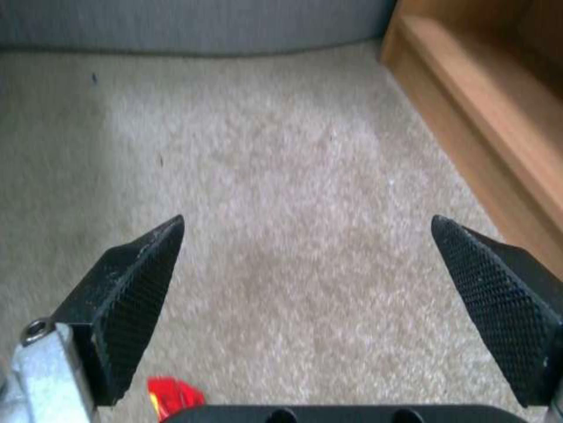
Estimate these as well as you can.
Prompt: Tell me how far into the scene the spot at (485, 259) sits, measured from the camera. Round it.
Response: About 0.09 meters.

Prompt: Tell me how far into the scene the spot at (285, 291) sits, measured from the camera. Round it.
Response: About 0.27 meters.

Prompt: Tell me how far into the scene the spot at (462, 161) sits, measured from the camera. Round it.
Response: About 0.41 meters.

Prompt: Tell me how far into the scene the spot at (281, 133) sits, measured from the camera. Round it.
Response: About 0.38 meters.

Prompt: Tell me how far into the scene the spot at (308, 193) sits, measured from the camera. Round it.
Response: About 0.34 meters.

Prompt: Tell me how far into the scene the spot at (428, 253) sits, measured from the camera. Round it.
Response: About 0.33 meters.

